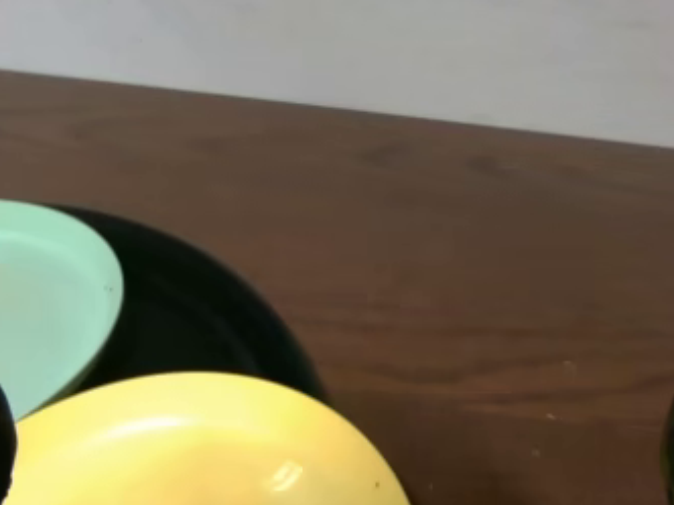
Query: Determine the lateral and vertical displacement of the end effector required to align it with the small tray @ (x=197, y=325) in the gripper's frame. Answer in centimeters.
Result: 6.9 cm left / 12.8 cm down
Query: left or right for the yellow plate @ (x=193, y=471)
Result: left
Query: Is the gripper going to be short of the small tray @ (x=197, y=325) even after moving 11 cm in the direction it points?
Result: yes
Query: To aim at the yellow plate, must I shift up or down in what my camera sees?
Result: down
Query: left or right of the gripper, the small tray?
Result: left
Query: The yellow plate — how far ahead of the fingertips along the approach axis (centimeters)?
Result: 11.5 cm
